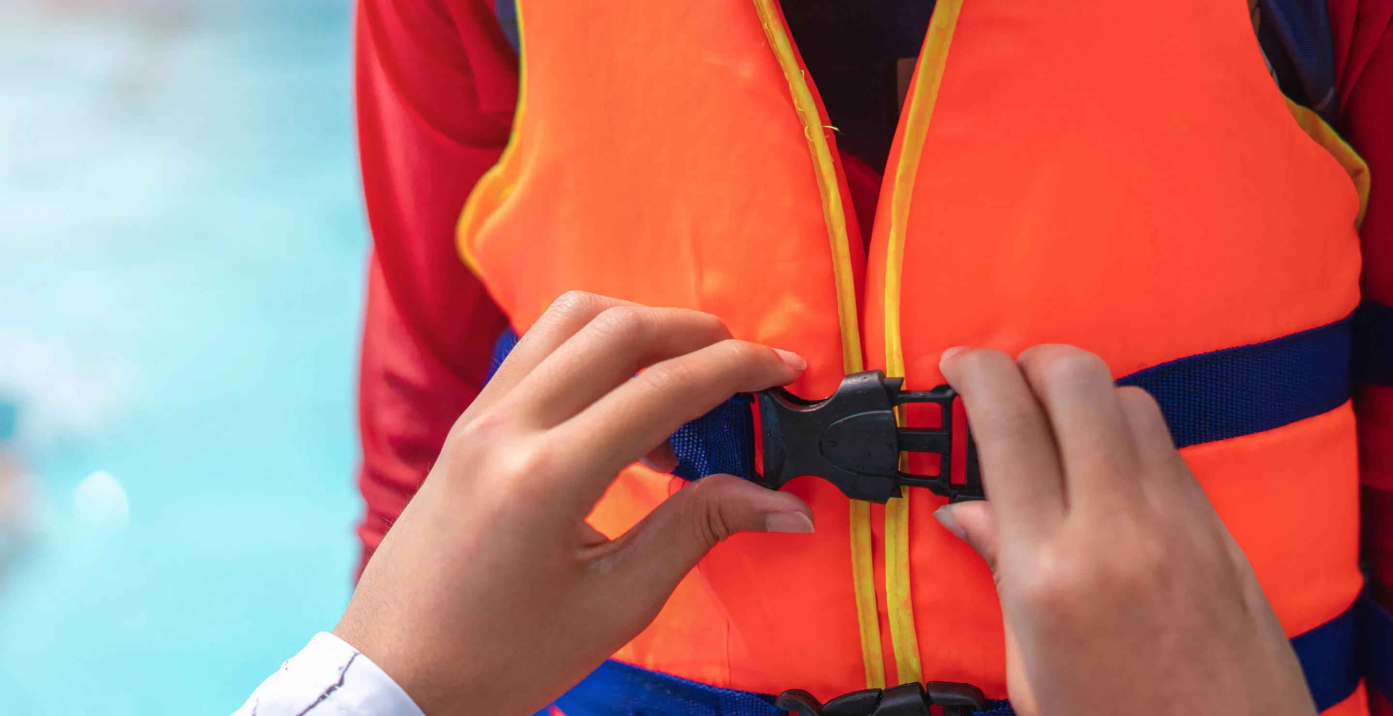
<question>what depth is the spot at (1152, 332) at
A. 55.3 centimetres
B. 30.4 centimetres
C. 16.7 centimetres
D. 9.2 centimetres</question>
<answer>B</answer>
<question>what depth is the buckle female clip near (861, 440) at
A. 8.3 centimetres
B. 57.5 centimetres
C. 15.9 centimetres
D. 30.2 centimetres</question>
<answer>D</answer>
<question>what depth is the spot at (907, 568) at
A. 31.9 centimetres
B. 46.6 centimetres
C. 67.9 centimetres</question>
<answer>A</answer>
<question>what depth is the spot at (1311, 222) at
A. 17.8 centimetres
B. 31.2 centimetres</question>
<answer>B</answer>
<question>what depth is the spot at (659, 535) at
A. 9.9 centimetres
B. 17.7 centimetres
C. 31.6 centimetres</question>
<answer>C</answer>
